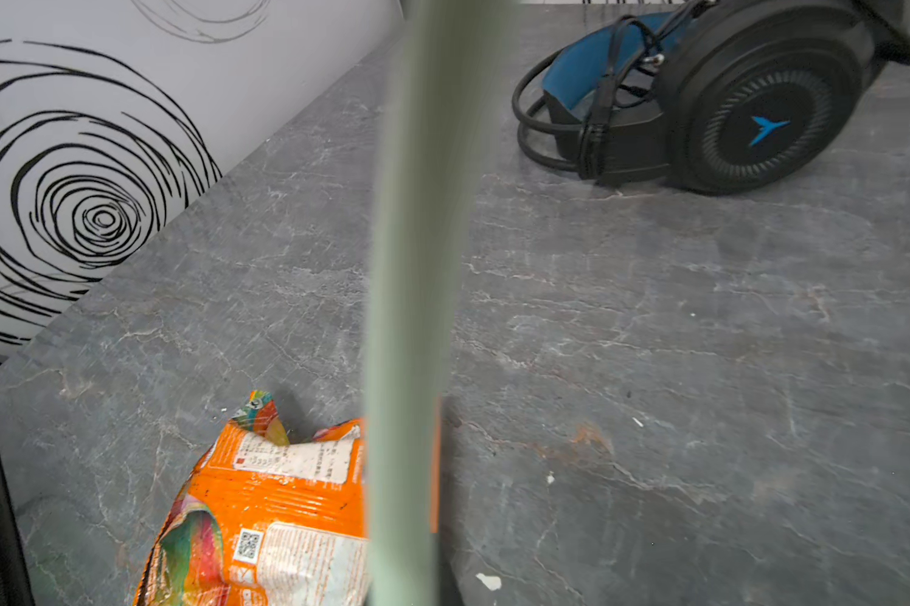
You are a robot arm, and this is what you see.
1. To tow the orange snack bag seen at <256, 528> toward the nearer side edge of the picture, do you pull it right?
No
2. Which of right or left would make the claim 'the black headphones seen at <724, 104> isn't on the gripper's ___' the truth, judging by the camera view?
Left
